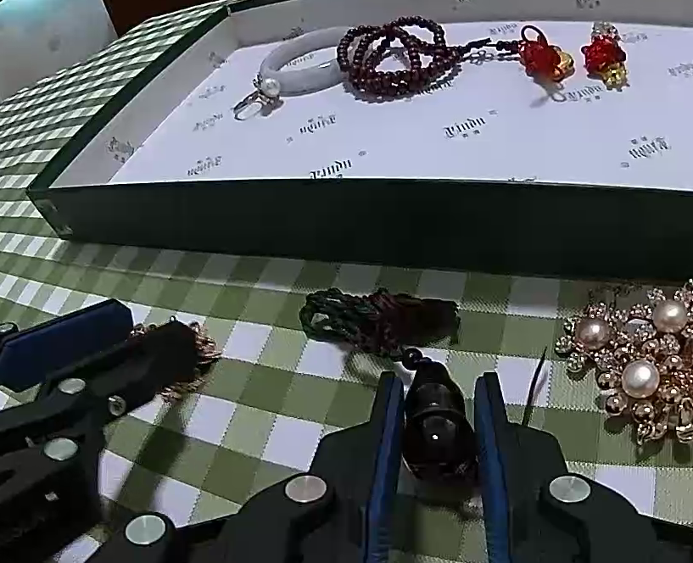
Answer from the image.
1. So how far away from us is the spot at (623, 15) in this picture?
24.6 centimetres
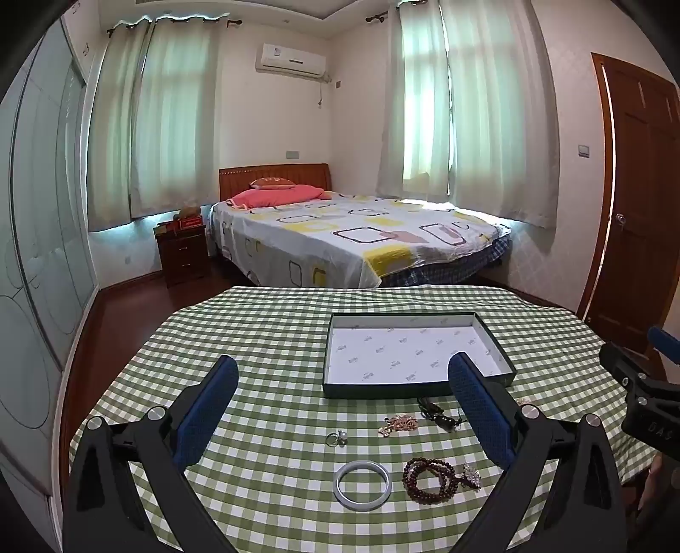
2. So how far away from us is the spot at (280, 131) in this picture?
251.5 centimetres
